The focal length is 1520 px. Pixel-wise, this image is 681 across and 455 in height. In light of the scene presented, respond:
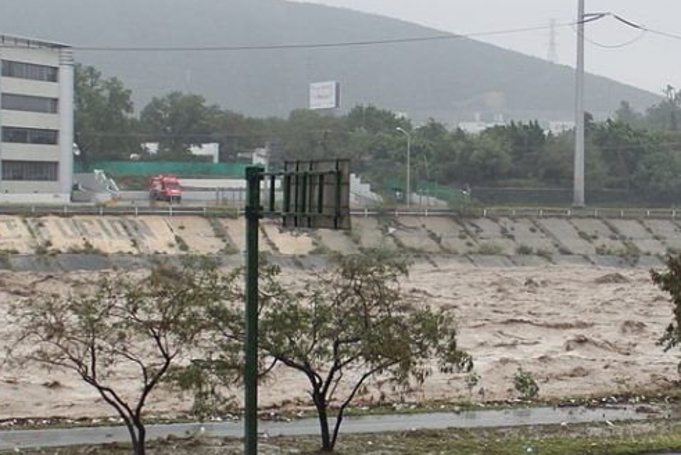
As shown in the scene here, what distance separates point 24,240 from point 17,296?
49.7 ft

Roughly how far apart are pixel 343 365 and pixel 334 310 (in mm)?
1134

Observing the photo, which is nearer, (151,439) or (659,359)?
(151,439)

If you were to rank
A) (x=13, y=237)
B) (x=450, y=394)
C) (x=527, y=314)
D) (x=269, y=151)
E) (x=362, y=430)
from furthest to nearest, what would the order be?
(x=13, y=237), (x=527, y=314), (x=450, y=394), (x=362, y=430), (x=269, y=151)

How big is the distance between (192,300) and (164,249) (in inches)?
1985

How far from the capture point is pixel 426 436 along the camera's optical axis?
3263 cm

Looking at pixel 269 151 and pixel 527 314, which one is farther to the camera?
pixel 527 314

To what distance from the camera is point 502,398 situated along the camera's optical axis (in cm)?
4158

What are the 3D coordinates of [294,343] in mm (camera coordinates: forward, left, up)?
(30017, 883, -2269)

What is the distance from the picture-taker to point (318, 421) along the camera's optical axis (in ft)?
117

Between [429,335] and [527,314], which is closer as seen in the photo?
[429,335]

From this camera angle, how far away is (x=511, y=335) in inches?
2295

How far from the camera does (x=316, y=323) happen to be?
30.1 meters

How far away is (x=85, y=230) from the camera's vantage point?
80.9m

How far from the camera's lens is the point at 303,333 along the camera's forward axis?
3009cm

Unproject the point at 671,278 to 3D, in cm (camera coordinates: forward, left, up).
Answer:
(4379, -965, -147)

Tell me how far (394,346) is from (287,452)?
9.84 feet

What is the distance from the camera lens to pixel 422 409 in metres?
38.2

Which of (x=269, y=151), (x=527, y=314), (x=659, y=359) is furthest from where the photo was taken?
(x=527, y=314)

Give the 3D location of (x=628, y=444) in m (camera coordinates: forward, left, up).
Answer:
(30.45, -5.84, -4.41)

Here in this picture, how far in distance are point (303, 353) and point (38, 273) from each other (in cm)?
4501

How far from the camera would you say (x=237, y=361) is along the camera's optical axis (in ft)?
99.2

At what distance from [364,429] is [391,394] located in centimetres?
735
